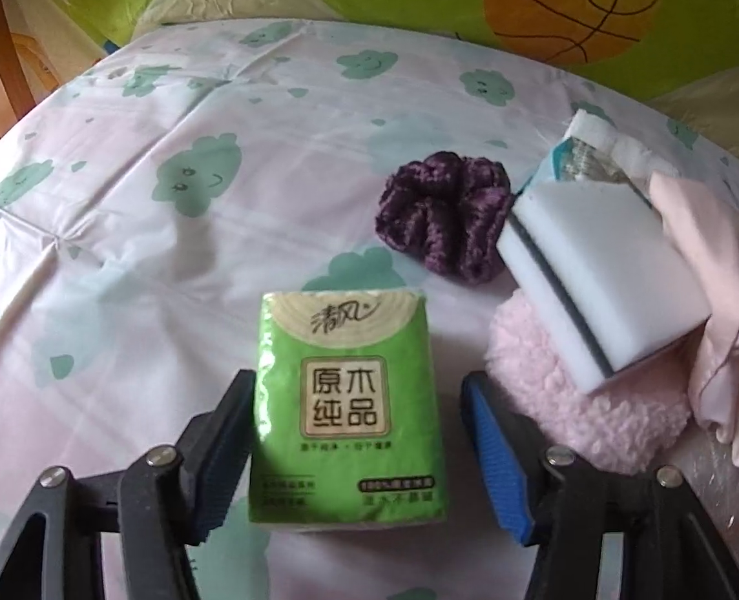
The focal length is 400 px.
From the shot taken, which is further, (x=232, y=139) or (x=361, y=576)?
(x=232, y=139)

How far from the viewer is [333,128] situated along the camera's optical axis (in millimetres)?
213

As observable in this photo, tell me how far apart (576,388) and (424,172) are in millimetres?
100

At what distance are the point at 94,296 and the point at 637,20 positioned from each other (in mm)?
424

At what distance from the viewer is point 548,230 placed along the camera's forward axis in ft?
0.327

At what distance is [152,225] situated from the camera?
163 millimetres

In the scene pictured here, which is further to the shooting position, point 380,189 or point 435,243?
point 380,189

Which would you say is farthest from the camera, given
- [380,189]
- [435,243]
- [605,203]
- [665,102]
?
[665,102]

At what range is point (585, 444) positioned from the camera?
0.304 feet

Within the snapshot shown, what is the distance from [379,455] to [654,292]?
84 mm

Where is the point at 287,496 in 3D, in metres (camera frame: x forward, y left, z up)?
(0.085, 0.019, -0.047)

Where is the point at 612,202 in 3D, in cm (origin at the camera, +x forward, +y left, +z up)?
(10.7, -7.8, 3.0)

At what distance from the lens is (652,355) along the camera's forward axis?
8.6 cm

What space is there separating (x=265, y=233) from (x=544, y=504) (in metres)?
0.145

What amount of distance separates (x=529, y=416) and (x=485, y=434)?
0.012 m

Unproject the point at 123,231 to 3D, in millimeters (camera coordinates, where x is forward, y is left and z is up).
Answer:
(160, 117, 31)

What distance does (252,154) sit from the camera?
0.196 m

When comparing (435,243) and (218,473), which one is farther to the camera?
(435,243)

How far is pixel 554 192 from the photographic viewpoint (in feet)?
0.348

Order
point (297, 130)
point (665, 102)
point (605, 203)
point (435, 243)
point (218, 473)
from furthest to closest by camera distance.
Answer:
point (665, 102)
point (297, 130)
point (435, 243)
point (605, 203)
point (218, 473)

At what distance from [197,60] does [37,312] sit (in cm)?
25.9

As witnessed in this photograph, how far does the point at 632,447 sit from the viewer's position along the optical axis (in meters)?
0.092

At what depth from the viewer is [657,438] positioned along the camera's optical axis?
0.303 ft
